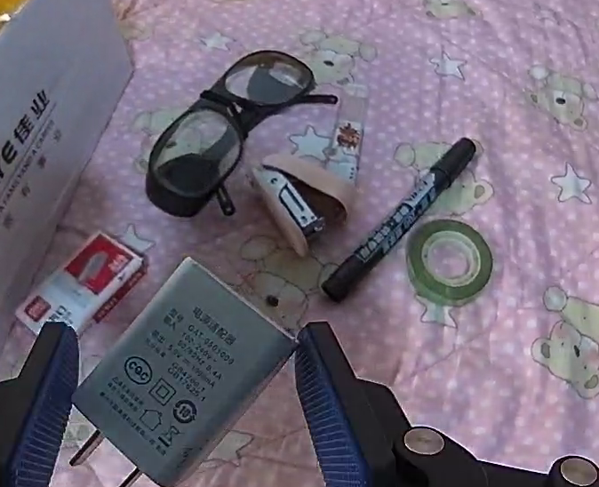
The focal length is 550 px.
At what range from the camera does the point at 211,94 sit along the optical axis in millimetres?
336

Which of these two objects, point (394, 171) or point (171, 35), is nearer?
point (394, 171)

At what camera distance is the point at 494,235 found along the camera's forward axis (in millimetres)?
305

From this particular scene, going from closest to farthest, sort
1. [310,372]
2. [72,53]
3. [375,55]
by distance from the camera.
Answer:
[310,372] → [72,53] → [375,55]

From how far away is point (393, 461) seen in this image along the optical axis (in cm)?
8.1

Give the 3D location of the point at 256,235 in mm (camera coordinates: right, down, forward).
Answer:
(-25, -5, 313)

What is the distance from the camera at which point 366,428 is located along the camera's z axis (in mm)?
88

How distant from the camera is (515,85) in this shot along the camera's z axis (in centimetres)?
36.8

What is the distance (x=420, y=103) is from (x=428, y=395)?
195 mm

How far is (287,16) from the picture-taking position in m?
0.414

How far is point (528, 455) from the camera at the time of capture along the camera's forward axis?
0.799 ft

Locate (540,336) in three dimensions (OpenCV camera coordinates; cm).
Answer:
(13.2, 5.1, 27.5)

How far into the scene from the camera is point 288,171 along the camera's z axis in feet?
1.012

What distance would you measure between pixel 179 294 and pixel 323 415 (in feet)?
0.127

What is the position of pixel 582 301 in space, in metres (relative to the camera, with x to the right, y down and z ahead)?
(0.163, 0.035, 0.283)

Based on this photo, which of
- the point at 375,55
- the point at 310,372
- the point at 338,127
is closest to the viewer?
the point at 310,372

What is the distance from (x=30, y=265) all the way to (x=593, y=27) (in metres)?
0.477

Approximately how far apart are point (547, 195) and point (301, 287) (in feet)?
0.541

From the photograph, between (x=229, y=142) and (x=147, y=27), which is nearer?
(x=229, y=142)

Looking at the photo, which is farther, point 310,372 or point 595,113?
point 595,113

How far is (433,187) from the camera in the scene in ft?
1.024

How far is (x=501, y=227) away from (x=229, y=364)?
0.796 ft

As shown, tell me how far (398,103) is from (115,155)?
0.194m
